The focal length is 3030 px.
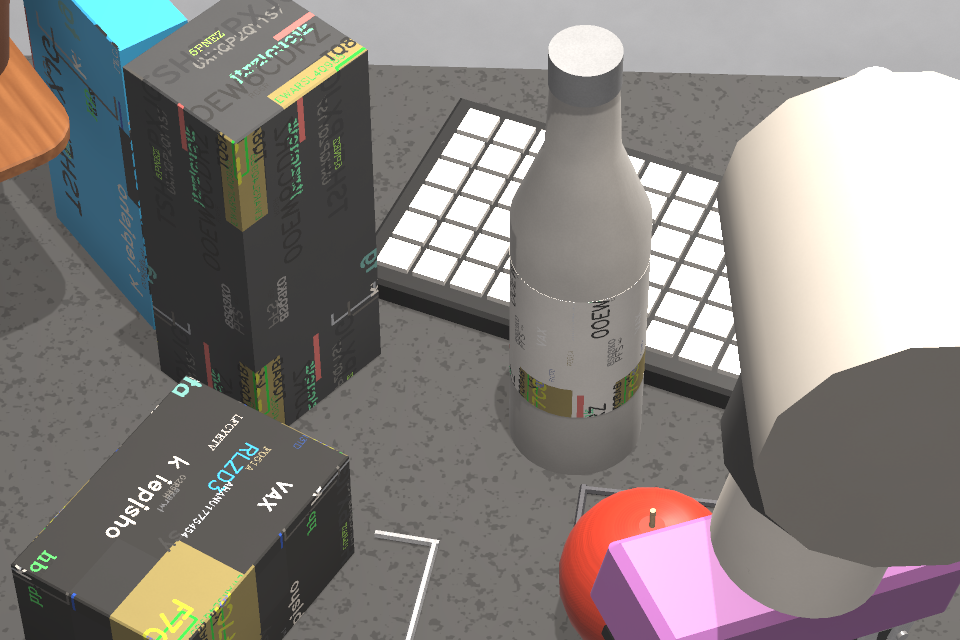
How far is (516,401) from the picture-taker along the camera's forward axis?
4.413 ft

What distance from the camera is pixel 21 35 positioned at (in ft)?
6.63

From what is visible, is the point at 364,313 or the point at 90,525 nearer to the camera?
the point at 90,525

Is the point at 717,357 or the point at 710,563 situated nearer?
the point at 710,563

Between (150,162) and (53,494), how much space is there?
166mm

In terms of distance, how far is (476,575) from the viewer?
132.0 centimetres

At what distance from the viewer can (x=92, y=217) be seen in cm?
141.8

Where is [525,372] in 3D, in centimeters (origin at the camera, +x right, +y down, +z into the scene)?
(2.0, 2.3, 132.1)

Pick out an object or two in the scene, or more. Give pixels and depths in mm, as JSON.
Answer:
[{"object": "box", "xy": [258, 203], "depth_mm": 1261}]

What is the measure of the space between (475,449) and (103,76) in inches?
9.29

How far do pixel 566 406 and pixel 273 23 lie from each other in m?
0.21

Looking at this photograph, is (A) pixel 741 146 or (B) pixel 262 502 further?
(B) pixel 262 502

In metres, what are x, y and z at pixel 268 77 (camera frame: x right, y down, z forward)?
(-0.087, -0.100, 1.250)

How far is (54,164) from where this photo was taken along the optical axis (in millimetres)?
1430

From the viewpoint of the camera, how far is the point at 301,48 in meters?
1.26

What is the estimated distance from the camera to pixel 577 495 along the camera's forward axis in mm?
1350

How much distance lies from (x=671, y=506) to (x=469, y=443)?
141 mm

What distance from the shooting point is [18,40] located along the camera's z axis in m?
2.02
